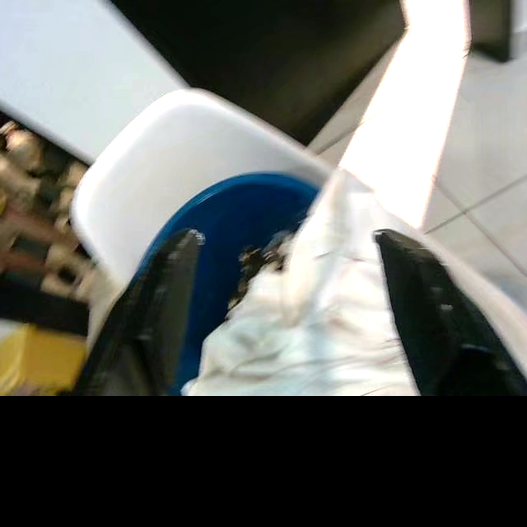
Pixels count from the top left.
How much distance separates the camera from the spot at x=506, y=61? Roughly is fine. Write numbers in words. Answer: nine hundred seventy-five millimetres
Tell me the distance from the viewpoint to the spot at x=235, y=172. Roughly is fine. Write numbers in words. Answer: four hundred seventy-two millimetres
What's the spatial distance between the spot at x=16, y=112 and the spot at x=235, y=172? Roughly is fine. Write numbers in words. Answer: six hundred sixty millimetres
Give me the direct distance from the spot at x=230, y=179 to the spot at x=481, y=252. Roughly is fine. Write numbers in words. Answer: seven hundred twenty-five millimetres
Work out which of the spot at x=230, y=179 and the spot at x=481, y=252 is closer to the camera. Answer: the spot at x=230, y=179
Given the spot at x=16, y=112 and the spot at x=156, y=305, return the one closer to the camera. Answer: the spot at x=156, y=305
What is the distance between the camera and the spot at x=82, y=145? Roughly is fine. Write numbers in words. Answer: eight hundred sixty millimetres
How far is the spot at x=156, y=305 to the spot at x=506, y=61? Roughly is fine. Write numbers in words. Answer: one thousand two hundred forty-five millimetres
